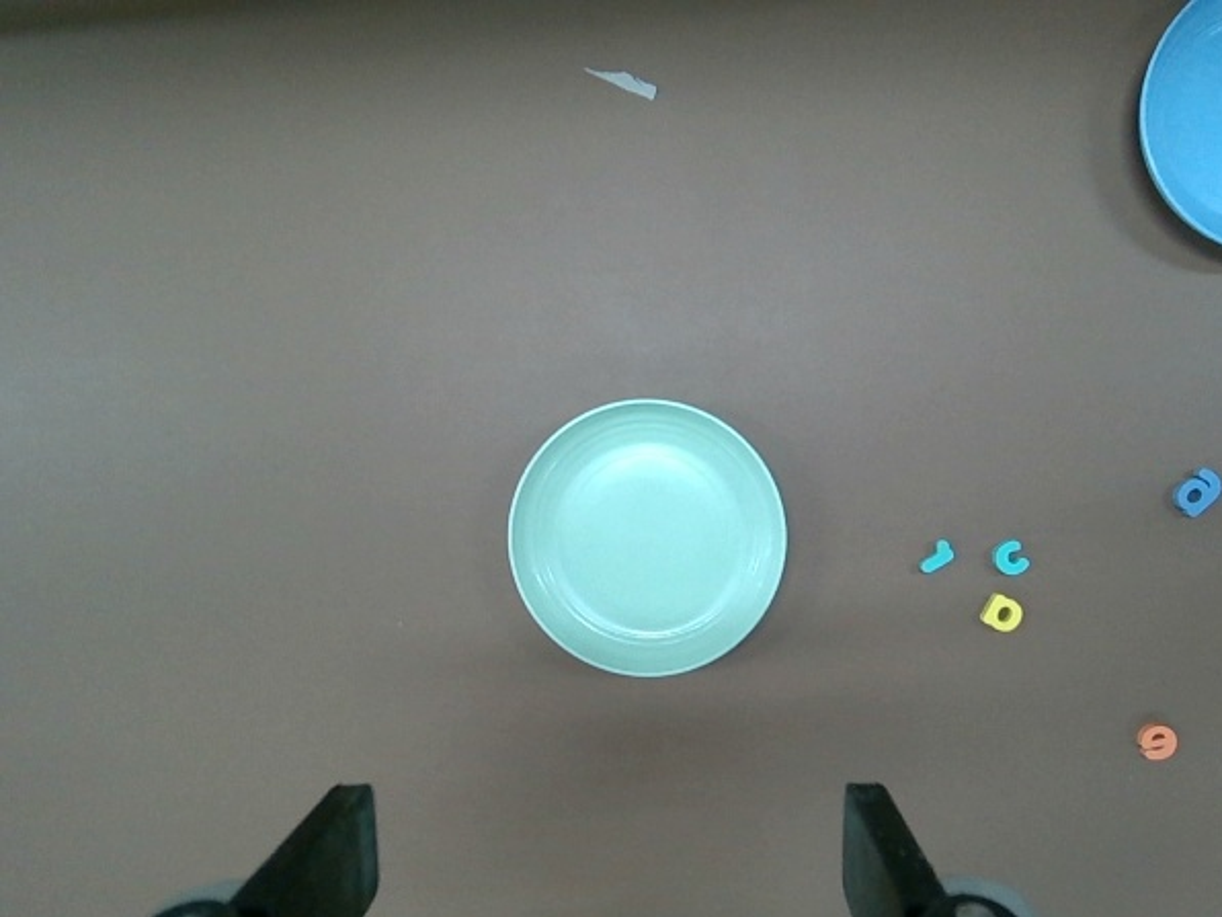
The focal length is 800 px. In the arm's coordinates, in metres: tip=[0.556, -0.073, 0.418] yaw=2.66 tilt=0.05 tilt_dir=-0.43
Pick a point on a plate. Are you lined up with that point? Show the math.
Plate: at (648, 534)
Going straight down, the gripper lands at: (675, 534)
Error right in the picture: about -0.020 m
Error up in the picture: about 0.001 m
Picture right, in the arm's axes = (cos(yaw), sin(yaw)) = (cos(2.66), sin(2.66)) = (-0.886, 0.463)
Picture up, in the arm's axes = (-sin(yaw), cos(yaw)) = (-0.463, -0.886)
Move = error right * picture right + error up * picture up = -0.020 * (-0.886, 0.463) + 0.001 * (-0.463, -0.886) = (0.017, -0.010) m
New position = tip + move = (0.556, -0.073) + (0.017, -0.010) = (0.573, -0.083) m
Length of the move = sqrt(0.017^2 + (-0.010)^2) = 0.01972 m
Lined up (within 0.02 m)? 0.01972 < 0.02, so yes
